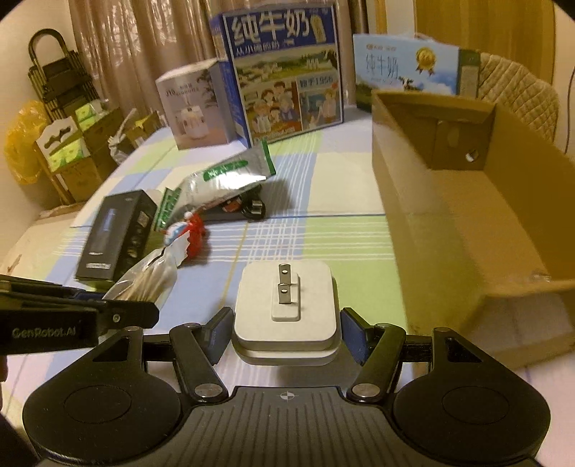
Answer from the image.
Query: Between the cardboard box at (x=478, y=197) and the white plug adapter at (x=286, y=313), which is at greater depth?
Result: the cardboard box
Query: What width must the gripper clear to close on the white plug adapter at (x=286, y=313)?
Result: around 5.0cm
